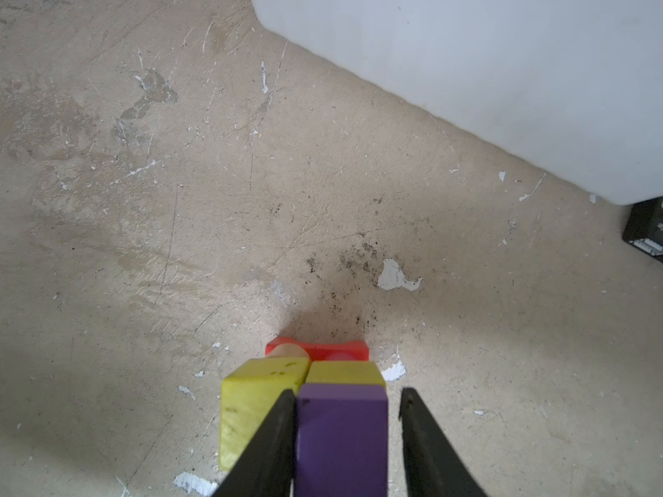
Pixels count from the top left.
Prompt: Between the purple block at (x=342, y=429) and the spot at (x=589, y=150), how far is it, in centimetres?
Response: About 20.1 centimetres.

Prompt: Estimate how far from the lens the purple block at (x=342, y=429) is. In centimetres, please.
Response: 8.3 centimetres or so.

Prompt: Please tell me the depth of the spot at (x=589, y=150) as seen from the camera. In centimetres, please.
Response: It's 15.9 centimetres away.

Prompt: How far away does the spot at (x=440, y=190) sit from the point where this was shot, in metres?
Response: 0.204 metres from the camera.

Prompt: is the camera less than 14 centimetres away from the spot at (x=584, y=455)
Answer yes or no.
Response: no

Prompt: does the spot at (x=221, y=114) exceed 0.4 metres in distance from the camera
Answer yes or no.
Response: no

